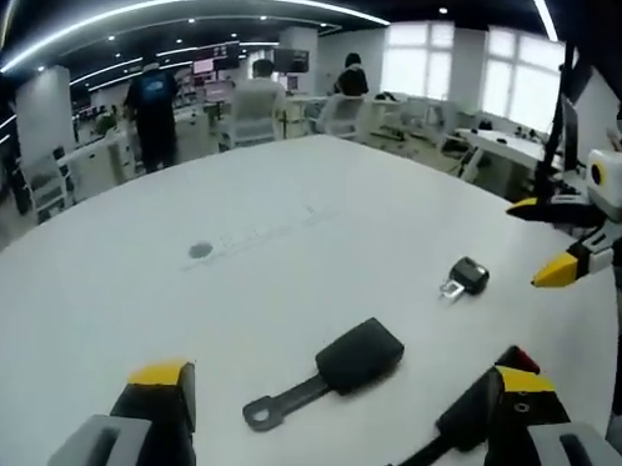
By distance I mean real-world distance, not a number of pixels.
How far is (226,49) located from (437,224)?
11.489 ft

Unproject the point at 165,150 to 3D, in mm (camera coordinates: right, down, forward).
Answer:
(-1396, -785, 2155)

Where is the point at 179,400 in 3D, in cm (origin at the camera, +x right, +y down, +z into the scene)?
(-4.4, 5.3, 6.5)

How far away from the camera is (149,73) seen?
1.780 metres

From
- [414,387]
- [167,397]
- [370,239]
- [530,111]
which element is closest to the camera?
[167,397]

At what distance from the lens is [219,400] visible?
19.6cm

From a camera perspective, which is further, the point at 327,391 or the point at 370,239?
the point at 370,239

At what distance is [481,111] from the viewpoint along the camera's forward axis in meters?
2.792

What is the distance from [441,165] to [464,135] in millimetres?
528

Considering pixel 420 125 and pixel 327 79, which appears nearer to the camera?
pixel 420 125

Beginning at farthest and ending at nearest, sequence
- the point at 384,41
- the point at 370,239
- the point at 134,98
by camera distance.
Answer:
the point at 384,41 > the point at 134,98 > the point at 370,239

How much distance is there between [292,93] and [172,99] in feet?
5.679

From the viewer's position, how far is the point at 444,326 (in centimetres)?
26.1

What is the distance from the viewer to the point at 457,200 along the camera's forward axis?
0.551 metres

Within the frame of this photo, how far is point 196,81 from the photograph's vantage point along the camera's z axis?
9.182 ft

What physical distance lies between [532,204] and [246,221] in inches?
17.47

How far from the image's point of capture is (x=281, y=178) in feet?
2.116

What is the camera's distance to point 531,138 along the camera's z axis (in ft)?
6.670

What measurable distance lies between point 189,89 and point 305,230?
11.348ft

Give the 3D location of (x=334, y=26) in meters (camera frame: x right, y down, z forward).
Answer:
(0.341, -4.150, 4.103)

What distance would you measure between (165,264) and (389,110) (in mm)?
3666

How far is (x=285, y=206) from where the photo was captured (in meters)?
0.511

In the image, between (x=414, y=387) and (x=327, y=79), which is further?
(x=327, y=79)
